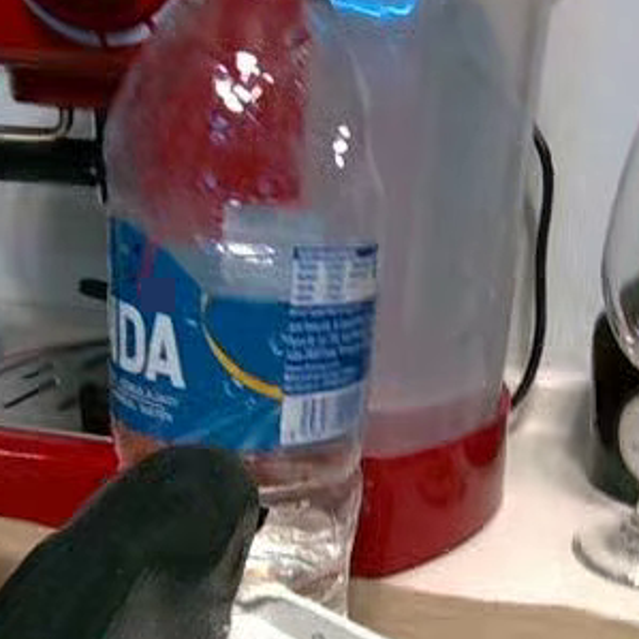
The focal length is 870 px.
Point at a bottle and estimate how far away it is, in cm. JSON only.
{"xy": [242, 180], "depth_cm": 18.2}
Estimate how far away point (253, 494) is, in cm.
10.0
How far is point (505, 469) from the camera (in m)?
0.48
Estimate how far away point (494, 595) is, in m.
0.35
